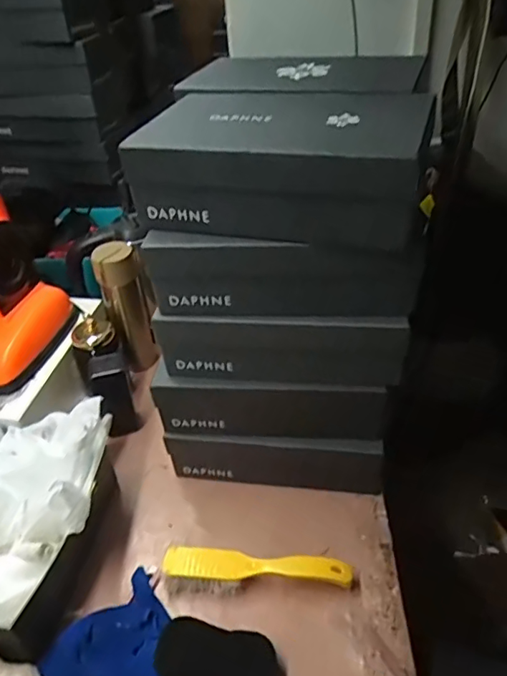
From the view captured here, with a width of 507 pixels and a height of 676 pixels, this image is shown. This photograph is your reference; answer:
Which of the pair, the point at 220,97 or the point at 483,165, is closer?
the point at 220,97

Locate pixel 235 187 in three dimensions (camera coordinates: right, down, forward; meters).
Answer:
(-0.018, -0.150, 0.537)

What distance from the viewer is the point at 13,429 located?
2.425 feet

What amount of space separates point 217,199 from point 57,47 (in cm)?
68.0

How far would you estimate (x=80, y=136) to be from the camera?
43.07 inches

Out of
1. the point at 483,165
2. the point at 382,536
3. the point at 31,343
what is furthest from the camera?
the point at 483,165

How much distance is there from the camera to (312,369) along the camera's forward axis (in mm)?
646

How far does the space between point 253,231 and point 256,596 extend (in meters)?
0.43

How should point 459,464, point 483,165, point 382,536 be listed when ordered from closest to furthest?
point 382,536 < point 483,165 < point 459,464

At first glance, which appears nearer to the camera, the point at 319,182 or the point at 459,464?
the point at 319,182

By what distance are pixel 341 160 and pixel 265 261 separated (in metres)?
0.14

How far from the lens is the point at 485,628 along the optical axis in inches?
44.22

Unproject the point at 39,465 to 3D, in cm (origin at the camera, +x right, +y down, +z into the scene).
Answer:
(-27.1, 16.1, 68.2)

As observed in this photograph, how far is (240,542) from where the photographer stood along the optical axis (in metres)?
0.72

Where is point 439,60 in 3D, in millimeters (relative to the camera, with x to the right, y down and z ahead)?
(263, -392, 764)

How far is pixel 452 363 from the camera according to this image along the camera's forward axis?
98.8 cm

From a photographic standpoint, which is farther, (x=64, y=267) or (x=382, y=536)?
(x=64, y=267)

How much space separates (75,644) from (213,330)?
380 millimetres

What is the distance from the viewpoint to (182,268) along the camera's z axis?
59.6 cm

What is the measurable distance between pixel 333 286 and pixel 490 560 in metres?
0.70

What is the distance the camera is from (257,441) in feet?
2.35

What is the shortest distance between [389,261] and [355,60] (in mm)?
344

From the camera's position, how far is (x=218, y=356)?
66.6cm
